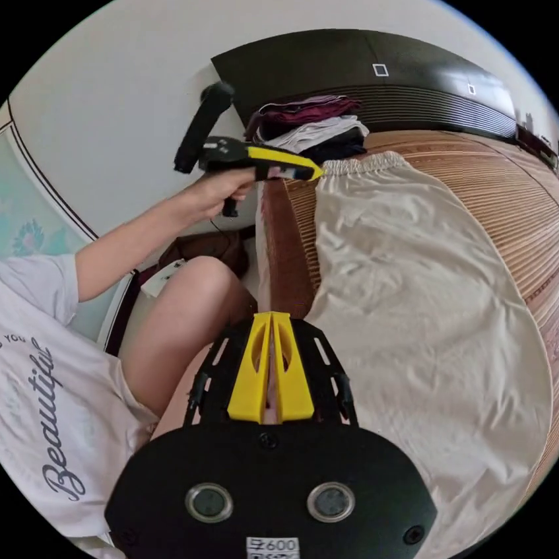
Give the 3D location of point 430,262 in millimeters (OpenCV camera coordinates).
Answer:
(162, -21, 163)

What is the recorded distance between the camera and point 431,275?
0.507 ft

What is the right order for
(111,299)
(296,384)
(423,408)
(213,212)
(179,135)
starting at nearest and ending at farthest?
(296,384) → (423,408) → (213,212) → (179,135) → (111,299)

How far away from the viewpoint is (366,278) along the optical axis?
0.178 m

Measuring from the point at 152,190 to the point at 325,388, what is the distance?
1.108 m

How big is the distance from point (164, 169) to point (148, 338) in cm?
87.7

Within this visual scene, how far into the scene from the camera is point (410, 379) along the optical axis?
0.366 ft

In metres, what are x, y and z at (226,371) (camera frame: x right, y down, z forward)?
(-0.022, 0.038, 0.070)

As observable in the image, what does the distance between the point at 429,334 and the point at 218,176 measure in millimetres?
270

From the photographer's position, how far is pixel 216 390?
0.201 ft

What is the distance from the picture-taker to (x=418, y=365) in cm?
11.6

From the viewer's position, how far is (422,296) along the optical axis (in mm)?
147

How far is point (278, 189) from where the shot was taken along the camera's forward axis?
394 mm

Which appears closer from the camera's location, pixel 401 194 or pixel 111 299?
pixel 401 194

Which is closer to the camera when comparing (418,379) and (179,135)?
(418,379)

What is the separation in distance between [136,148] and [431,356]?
1.170 m

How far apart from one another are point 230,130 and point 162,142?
1.065ft

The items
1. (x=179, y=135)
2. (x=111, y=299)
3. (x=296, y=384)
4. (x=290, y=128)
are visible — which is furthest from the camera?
(x=111, y=299)

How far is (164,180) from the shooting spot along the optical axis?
2.510ft

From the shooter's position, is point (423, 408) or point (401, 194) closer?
point (423, 408)

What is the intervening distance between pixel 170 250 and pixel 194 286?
984mm

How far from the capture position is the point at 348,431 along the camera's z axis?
42mm

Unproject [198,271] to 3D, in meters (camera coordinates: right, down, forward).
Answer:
(-0.132, -0.014, 0.289)
